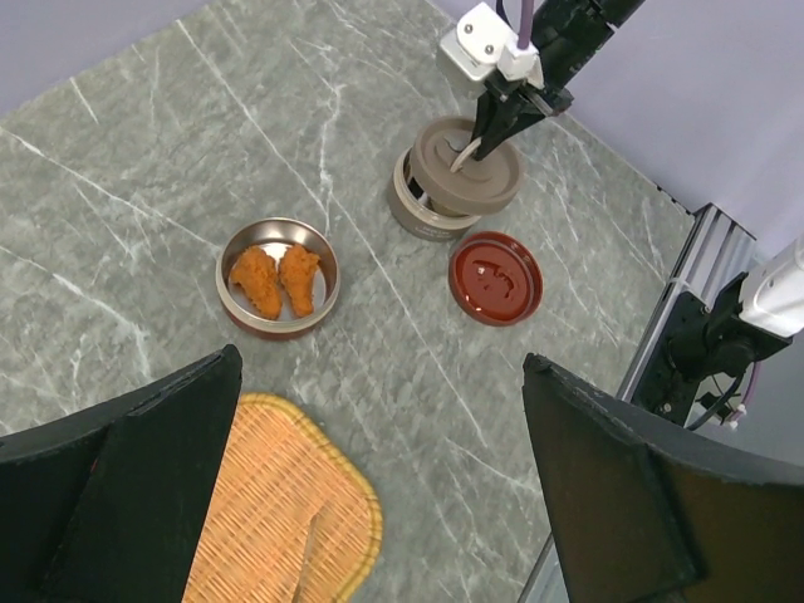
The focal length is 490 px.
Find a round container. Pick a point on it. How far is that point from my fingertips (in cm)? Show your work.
Where the fingertips would meet: at (380, 363), depth ≈ 14.9 cm
Round container: at (274, 235), depth ≈ 49.1 cm
Ahead = object depth - fingertip depth = 49.1 - 14.9 = 34.2 cm
Right of the fingertips ≈ -12.0 cm
Down from the fingertips ≈ -8.7 cm
Total distance = √(ahead² + right² + down²) = √(34.2² + (-12.0)² + (-8.7)²) = 37.3 cm
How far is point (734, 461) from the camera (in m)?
0.072
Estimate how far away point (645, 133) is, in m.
0.748
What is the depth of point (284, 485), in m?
0.437
